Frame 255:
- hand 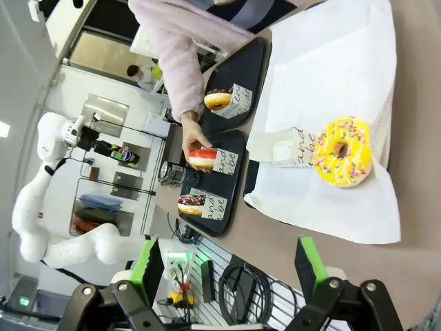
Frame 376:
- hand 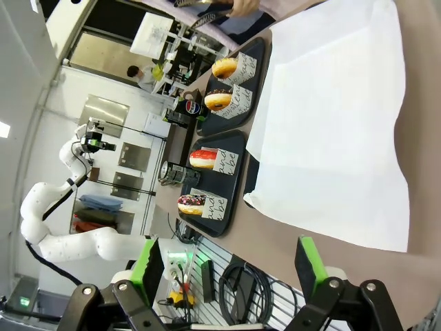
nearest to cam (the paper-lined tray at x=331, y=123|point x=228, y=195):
The paper-lined tray at x=331, y=123.
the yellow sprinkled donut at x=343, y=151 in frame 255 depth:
296 millimetres.
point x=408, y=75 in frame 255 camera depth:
248 millimetres.
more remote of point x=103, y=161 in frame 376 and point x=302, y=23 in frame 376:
Point x=103, y=161 in frame 376.
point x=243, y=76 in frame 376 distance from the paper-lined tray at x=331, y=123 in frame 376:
317 millimetres.
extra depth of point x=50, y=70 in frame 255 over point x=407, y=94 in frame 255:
2865 millimetres.
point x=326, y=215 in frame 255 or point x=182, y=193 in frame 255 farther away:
Point x=182, y=193 in frame 255.
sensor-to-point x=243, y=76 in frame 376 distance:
599 millimetres.
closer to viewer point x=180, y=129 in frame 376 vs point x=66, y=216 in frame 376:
Point x=180, y=129 in frame 376.
